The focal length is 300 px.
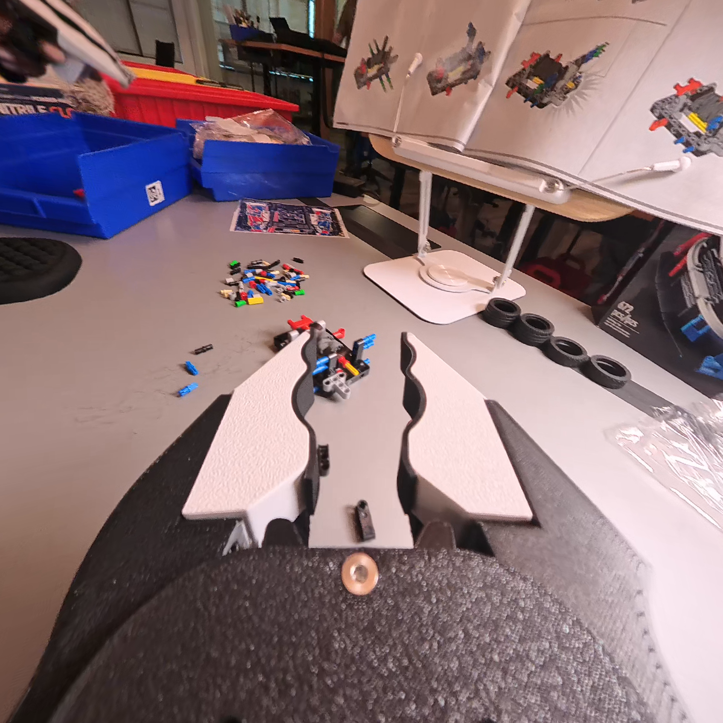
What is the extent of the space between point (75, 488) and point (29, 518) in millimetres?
23

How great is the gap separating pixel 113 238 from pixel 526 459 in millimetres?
572

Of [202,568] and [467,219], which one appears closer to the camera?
[202,568]

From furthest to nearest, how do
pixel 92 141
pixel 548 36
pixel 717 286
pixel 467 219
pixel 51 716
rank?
pixel 467 219, pixel 92 141, pixel 717 286, pixel 548 36, pixel 51 716

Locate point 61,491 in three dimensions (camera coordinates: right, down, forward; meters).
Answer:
(-0.186, 0.081, 0.188)

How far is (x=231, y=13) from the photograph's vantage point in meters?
2.847

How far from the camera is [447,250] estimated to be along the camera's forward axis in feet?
1.832

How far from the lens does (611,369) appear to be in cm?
35.0

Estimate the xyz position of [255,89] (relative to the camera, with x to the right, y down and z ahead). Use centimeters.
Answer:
(-144.7, -371.8, 414.0)

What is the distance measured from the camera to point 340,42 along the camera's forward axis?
3489 mm

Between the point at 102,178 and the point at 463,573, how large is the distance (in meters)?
0.566

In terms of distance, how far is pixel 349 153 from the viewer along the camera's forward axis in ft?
10.199

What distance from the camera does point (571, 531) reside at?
0.059 metres

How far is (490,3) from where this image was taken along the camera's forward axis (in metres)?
0.298

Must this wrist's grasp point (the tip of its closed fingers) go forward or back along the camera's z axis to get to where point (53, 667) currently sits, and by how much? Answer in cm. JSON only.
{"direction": "back", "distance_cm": 11.0}

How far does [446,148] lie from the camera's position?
342 mm

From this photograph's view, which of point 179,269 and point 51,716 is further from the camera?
point 179,269

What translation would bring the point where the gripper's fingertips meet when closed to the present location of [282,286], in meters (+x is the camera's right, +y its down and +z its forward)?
(-0.102, -0.083, 0.239)

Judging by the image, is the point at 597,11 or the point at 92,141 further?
the point at 92,141

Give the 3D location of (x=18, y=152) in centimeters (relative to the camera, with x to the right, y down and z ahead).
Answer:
(-53.2, -32.4, 47.0)

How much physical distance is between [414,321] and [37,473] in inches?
13.86

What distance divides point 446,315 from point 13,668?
421 mm

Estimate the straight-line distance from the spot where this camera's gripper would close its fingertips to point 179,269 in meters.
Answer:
0.358

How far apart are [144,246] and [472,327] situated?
0.468 meters

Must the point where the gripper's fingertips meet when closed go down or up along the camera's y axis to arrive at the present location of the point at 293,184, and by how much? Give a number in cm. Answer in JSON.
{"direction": "up", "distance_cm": 36.8}

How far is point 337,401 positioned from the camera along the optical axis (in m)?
0.269

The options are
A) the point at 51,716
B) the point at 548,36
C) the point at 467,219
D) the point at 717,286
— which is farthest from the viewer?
the point at 467,219
